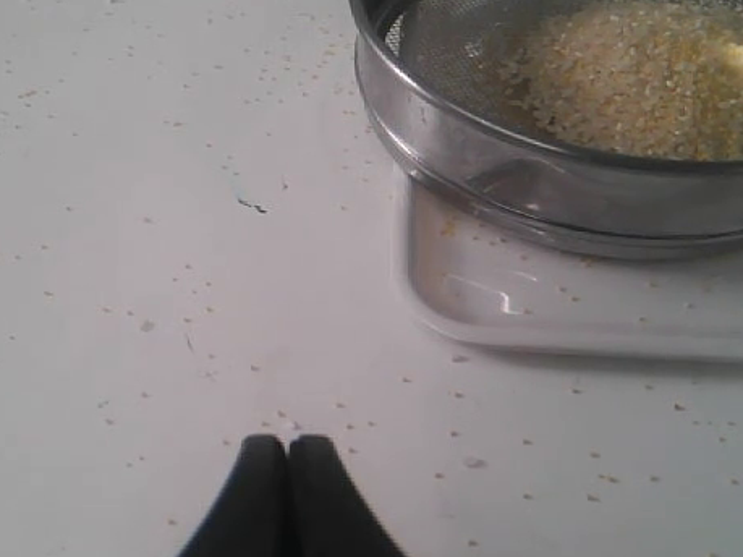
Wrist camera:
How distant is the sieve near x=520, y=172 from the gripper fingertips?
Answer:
approximately 17.0 cm
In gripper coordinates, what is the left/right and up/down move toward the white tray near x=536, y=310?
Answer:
right by 8.8 cm / down by 3.4 cm
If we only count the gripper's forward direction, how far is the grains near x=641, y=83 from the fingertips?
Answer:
approximately 20.8 cm
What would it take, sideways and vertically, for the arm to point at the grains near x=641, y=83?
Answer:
right by 13.6 cm / up by 3.6 cm
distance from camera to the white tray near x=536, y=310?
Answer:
approximately 27.5 cm
